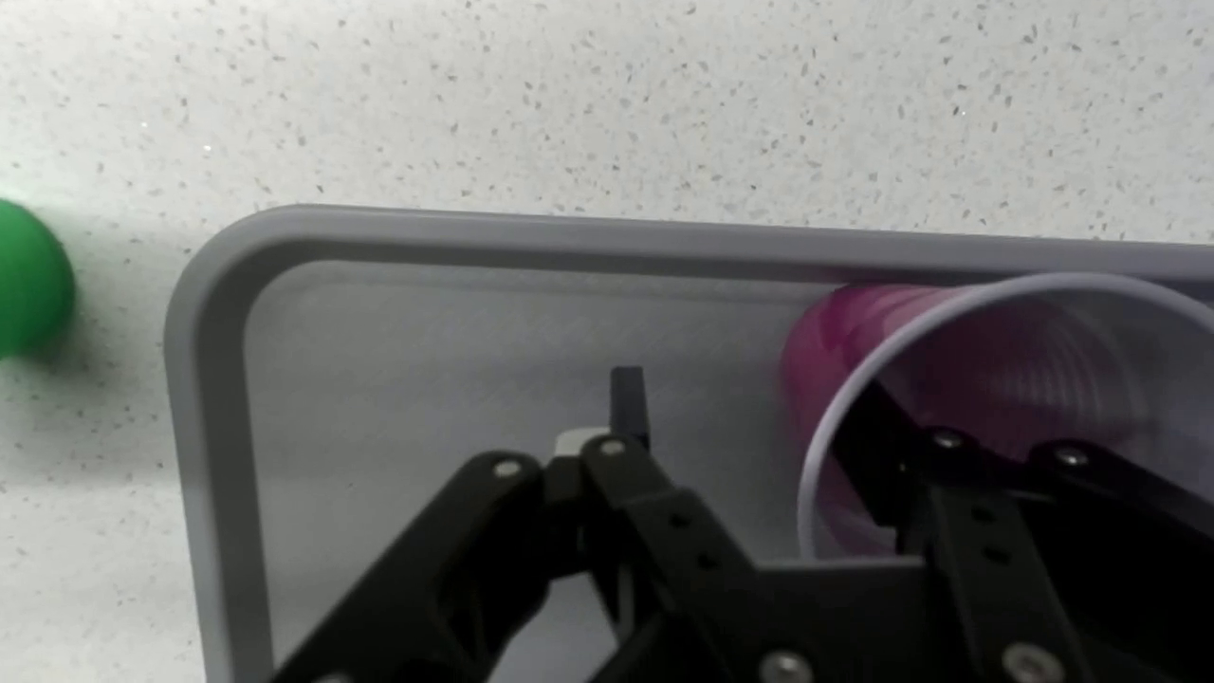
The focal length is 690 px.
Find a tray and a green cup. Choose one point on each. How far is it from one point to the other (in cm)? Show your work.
Tray: at (398, 340), depth ≈ 25.5 cm
Green cup: at (35, 268), depth ≈ 23.9 cm
Offset in the image plane ≈ 12.2 cm
Depth offset = 25.5 - 23.9 = 1.6 cm
Straight-line distance = sqrt(offset in the image plane^2 + depth offset^2) = sqrt(12.2^2 + 1.6^2) = 12.3 cm
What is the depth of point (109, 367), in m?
0.264
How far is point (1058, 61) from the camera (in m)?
0.225
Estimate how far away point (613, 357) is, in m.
0.254
